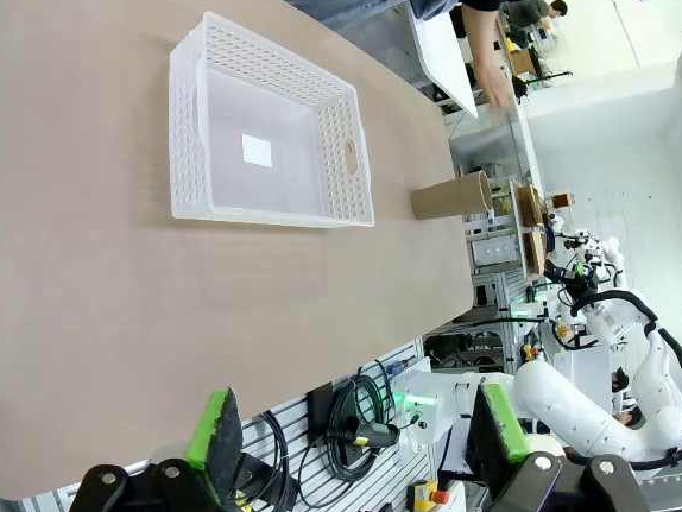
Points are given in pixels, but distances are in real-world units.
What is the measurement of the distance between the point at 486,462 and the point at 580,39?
5.59 metres

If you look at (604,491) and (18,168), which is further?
(18,168)

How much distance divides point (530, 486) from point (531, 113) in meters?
4.66

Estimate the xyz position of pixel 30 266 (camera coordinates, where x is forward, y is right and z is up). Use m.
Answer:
(0.278, -0.245, -0.007)

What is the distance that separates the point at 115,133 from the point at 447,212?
66.6 cm

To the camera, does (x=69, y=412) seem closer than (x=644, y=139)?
Yes

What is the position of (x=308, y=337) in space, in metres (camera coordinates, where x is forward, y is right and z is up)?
(0.548, -0.042, -0.106)

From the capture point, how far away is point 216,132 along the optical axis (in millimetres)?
466

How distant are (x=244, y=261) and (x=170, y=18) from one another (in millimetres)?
301

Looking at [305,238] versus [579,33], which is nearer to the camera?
[305,238]

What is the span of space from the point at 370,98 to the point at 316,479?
726 mm

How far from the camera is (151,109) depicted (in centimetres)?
39.4

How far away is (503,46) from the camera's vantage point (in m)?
3.44

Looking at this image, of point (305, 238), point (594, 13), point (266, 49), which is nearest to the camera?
point (266, 49)

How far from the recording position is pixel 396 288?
2.514ft

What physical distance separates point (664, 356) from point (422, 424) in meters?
0.62

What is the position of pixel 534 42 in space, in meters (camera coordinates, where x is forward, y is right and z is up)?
(4.149, 2.187, 2.450)

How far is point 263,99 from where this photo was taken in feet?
1.77

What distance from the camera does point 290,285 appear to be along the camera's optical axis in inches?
21.06

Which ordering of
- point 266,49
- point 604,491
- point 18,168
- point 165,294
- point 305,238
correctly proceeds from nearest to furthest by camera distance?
point 604,491
point 18,168
point 165,294
point 266,49
point 305,238

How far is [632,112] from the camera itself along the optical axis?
3.71m

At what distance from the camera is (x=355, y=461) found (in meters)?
0.83

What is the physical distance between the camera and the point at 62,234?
305mm
